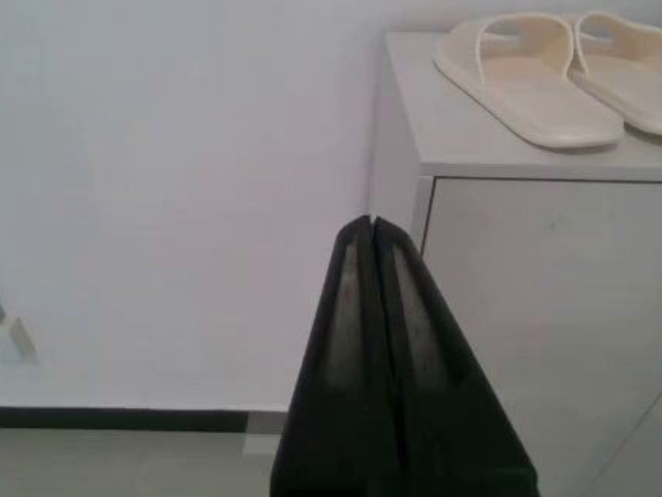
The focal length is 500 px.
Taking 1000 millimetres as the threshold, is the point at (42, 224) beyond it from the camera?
No.
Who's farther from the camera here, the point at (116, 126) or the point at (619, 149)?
point at (116, 126)
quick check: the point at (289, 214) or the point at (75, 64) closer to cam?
point at (75, 64)
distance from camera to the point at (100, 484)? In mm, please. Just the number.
703
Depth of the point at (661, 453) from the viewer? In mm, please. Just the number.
429
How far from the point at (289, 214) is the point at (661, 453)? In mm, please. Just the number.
412
